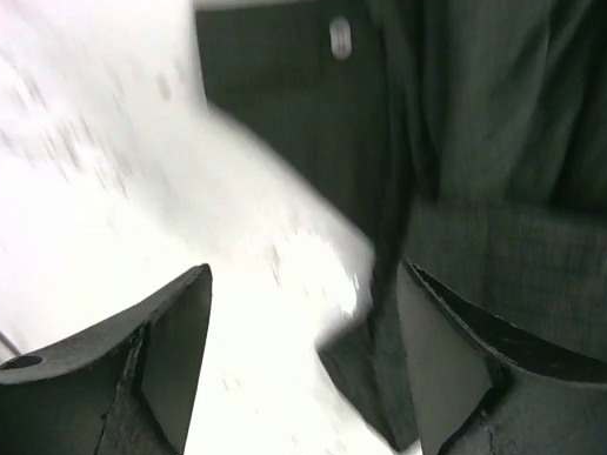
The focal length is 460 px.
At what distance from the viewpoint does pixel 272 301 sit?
297mm

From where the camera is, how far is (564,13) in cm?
22.7

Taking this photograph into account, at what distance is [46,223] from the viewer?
275 mm

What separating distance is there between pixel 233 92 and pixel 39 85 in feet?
0.358

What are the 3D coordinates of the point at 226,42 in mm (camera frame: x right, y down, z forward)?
(-42, -102, 251)

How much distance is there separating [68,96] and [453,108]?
0.210 meters

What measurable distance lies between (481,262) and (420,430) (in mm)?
146

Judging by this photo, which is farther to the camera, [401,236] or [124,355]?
[401,236]

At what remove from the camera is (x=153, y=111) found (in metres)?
0.263

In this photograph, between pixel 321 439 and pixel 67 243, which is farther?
pixel 321 439

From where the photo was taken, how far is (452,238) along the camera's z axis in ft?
0.820

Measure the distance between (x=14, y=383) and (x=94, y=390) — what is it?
0.018m

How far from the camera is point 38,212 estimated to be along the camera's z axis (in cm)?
27.3

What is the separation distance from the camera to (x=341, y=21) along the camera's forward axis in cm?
24.6

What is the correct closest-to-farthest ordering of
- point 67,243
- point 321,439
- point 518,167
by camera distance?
point 518,167
point 67,243
point 321,439

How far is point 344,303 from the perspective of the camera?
0.300 meters

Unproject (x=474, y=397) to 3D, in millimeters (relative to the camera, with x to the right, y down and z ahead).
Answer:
(31, 30, 82)

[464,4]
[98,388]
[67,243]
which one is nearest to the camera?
[98,388]

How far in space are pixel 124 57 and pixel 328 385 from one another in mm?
241

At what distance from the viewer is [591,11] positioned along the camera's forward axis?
230 mm

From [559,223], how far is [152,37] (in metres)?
0.239

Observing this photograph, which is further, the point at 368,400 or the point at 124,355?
the point at 368,400

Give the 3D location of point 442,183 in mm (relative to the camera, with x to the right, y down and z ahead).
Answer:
(74, -23, 245)
